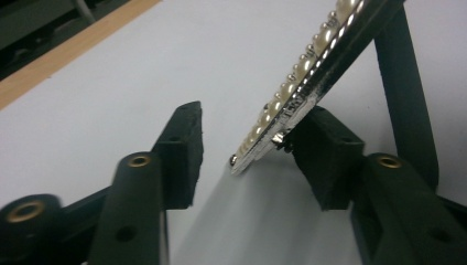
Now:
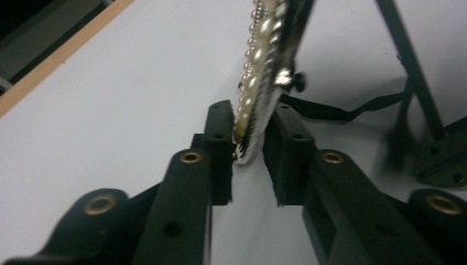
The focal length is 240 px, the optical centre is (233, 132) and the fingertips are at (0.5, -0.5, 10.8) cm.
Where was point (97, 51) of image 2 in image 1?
[90, 69]
